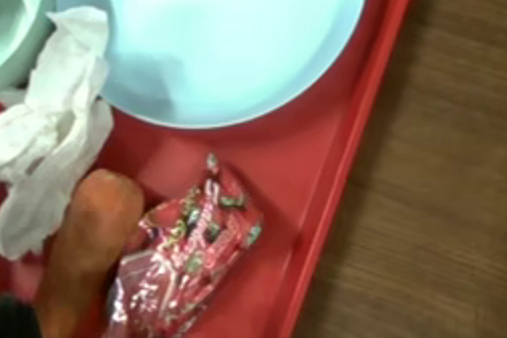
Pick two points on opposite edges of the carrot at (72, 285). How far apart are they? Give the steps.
Physical size ~ 2.9 cm
Edge pixels: (45, 272), (96, 297)
Size in pixels = sqrt((96 - 45)**2 + (297 - 272)**2) = 57 px
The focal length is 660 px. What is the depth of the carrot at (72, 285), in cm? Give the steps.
Depth = focal length * physical size / size in pixels = 660 * 2.9 / 57 = 33.6 cm
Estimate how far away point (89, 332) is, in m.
0.341
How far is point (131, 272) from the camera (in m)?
0.337
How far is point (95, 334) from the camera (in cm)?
34.1
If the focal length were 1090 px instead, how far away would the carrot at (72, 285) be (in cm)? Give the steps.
Depth = focal length * physical size / size in pixels = 1090 * 2.9 / 57 = 55.5 cm
